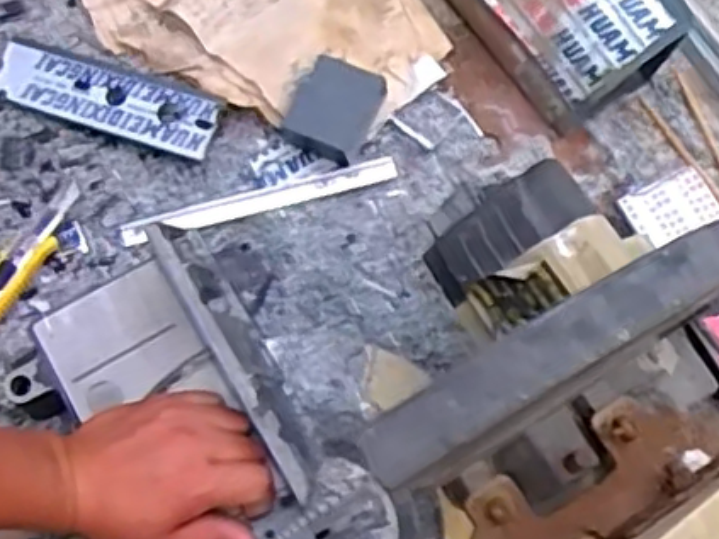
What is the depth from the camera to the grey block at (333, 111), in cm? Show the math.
Edges: (354, 65), (317, 156)
Actual span parallel to the image plane ≈ 8.5 cm
Apparent span = √((354 − 317)² + (156 − 65)²) = 98 px
Focal length ≈ 960 px
Distance = focal length × actual span / apparent span = 960 × 8.5 / 98 = 83.3 cm
